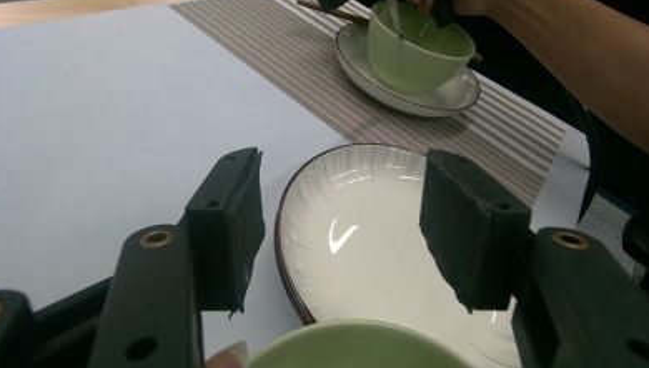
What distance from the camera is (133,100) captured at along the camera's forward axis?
0.982 feet

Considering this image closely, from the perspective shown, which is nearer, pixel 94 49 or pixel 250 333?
pixel 250 333

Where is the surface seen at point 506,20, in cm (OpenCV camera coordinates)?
(18.1, -16.2, 35.8)

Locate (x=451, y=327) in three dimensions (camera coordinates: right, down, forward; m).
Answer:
(0.080, 0.090, 0.228)

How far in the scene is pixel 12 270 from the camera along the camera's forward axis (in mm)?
189

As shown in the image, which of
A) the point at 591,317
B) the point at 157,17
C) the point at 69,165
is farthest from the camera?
the point at 157,17

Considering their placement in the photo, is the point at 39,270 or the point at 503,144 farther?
the point at 503,144

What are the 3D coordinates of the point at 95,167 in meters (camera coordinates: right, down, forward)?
(-0.159, -0.012, 0.246)

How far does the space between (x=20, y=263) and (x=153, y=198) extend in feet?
0.26

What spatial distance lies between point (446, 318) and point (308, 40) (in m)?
0.36

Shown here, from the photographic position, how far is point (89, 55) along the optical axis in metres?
0.32

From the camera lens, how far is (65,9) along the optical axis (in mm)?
383

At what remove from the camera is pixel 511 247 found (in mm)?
77

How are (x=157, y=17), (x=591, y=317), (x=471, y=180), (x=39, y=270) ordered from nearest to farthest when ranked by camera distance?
(x=591, y=317), (x=471, y=180), (x=39, y=270), (x=157, y=17)

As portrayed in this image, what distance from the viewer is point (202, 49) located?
0.38m

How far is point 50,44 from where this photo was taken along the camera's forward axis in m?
0.32

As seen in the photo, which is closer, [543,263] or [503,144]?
[543,263]

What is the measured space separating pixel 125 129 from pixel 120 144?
0.02 meters

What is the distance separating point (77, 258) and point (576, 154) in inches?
20.91

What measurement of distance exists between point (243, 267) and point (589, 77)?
1.237 feet

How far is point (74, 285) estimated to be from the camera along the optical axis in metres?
0.19

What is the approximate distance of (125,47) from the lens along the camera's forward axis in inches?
13.51

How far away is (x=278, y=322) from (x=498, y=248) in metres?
0.16
